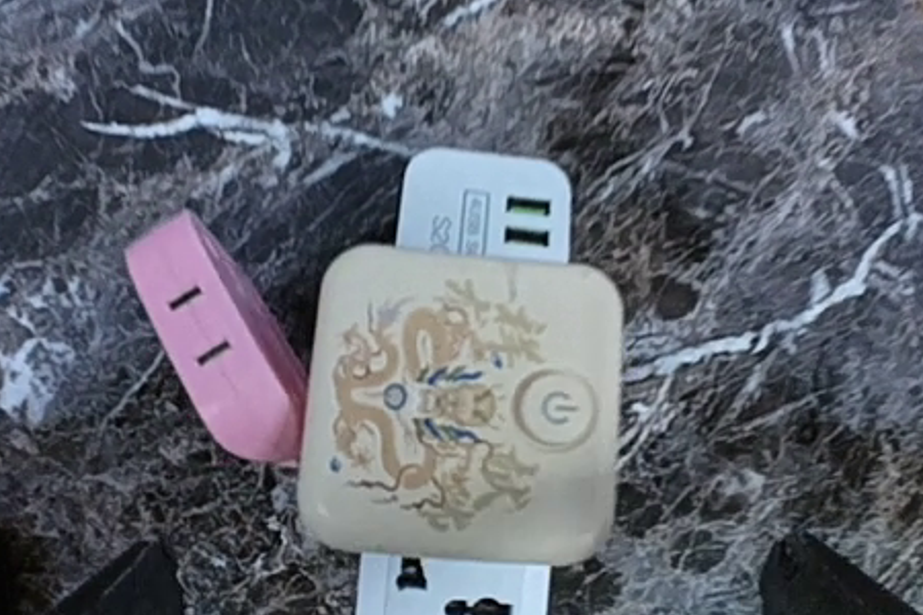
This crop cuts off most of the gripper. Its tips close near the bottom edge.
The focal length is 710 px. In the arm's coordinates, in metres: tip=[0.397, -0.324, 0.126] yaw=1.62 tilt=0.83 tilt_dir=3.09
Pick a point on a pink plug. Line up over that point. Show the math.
Pink plug: pixel (232, 357)
Spot straight below the gripper: (468, 575)
Gap right in the picture ≈ -0.043 m
Gap up in the picture ≈ 0.039 m
Picture right, in the arm's axes = (cos(yaw), sin(yaw)) = (cos(1.62), sin(1.62)) = (-0.049, 0.999)
Picture up, in the arm's axes = (-sin(yaw), cos(yaw)) = (-0.999, -0.049)
Move = gap right × picture right + gap up × picture up = -0.043 × (-0.049, 0.999) + 0.039 × (-0.999, -0.049) = (-0.037, -0.045) m
New position = tip + move = (0.397, -0.324) + (-0.037, -0.045) = (0.360, -0.369) m
Distance to move = √((-0.037)² + (-0.045)²) = 0.058 m
Lined up before the move (within 0.02 m)? 0.058 ≥ 0.02, so no
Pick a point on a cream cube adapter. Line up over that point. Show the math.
Cream cube adapter: pixel (462, 419)
Spot straight below the gripper: (468, 575)
Gap right in the picture ≈ -0.002 m
Gap up in the picture ≈ 0.028 m
Picture right, in the arm's axes = (cos(yaw), sin(yaw)) = (cos(1.62), sin(1.62)) = (-0.049, 0.999)
Picture up, in the arm's axes = (-sin(yaw), cos(yaw)) = (-0.999, -0.049)
Move = gap right × picture right + gap up × picture up = -0.002 × (-0.049, 0.999) + 0.028 × (-0.999, -0.049) = (-0.028, -0.003) m
New position = tip + move = (0.397, -0.324) + (-0.028, -0.003) = (0.369, -0.327) m
Distance to move = √((-0.028)² + (-0.003)²) = 0.028 m
Lined up before the move (within 0.02 m)? 0.028 ≥ 0.02, so no
